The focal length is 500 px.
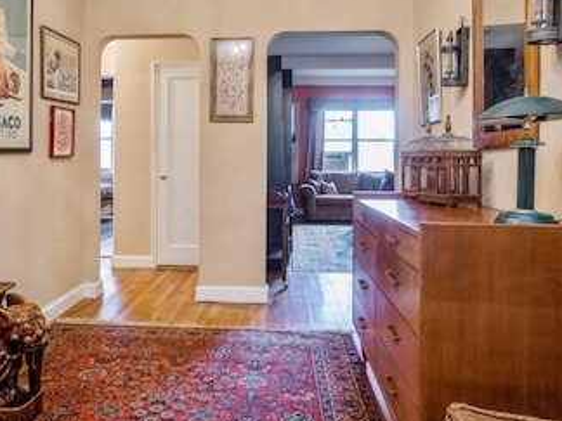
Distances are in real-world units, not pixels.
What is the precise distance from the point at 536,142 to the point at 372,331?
1161mm

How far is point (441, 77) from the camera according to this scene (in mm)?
2901

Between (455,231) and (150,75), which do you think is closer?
(455,231)

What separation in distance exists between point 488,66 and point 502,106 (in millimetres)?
801

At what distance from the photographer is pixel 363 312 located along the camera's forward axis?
268 centimetres

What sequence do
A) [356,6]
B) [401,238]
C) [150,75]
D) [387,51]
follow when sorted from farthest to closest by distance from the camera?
[387,51] → [150,75] → [356,6] → [401,238]

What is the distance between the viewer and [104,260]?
18.1ft

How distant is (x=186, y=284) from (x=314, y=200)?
466 cm

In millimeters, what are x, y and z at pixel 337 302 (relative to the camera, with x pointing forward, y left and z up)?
(4122, -424, -709)

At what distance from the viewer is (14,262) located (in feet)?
9.71

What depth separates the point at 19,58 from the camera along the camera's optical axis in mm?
2817

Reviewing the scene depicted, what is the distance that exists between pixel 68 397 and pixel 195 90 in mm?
3474

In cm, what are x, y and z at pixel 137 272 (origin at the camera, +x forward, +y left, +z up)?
(497, 144, -61)

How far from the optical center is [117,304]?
12.8 ft

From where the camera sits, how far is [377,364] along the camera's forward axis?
7.62ft

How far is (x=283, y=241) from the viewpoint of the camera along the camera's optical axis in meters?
4.62

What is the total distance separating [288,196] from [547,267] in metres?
3.51

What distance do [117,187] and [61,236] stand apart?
1.60 meters

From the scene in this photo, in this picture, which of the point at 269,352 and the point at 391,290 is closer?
the point at 391,290

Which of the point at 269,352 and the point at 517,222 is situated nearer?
the point at 517,222

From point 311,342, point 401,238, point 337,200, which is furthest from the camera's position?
point 337,200

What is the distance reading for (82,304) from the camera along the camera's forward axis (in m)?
3.90

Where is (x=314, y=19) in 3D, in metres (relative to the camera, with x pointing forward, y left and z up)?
(3.83, -0.25, 1.49)
